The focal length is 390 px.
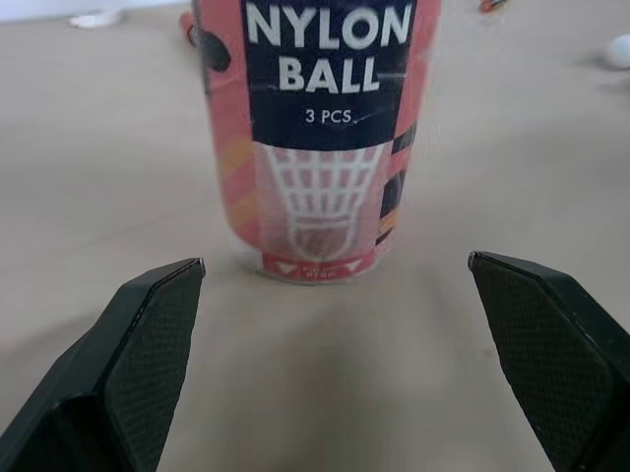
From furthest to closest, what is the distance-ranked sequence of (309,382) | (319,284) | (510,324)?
(319,284), (309,382), (510,324)

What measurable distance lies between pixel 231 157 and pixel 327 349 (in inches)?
2.55

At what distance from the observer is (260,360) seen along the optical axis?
110mm

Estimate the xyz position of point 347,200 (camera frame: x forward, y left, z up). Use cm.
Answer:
(12.0, -1.0, 1.1)

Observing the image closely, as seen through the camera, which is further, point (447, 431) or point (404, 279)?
point (404, 279)

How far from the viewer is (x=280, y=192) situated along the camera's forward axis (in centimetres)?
11.7

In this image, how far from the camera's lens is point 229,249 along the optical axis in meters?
0.149

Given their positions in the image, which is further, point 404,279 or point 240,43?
point 404,279

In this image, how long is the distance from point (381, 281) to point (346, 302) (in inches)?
0.64

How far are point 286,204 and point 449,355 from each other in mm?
66

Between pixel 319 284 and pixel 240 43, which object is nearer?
pixel 240 43

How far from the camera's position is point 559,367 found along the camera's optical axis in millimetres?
67

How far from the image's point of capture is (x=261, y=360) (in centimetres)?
11.0

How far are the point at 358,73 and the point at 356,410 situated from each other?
86mm

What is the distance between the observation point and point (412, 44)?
9.7cm

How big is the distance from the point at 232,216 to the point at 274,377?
0.185ft

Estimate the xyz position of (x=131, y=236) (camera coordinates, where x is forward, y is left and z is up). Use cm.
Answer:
(15.1, 7.2, 0.0)

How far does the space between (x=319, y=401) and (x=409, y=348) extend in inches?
1.25

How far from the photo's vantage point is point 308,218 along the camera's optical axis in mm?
122

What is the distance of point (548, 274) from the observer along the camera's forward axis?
7.5 cm

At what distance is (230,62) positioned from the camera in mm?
99

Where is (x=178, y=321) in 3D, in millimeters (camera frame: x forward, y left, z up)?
(81, 29, -18)

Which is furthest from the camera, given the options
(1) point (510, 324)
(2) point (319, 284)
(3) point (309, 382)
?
(2) point (319, 284)
